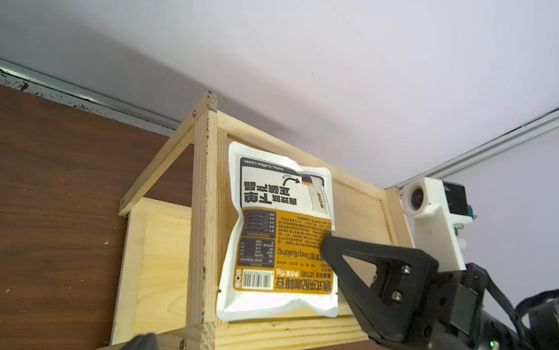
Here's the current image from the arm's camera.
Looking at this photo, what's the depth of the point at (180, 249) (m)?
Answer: 0.382
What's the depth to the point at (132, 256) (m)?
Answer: 0.342
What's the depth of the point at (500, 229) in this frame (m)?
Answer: 0.654
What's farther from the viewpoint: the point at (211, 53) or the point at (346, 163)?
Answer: point at (346, 163)
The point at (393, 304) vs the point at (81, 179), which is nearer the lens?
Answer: point at (393, 304)
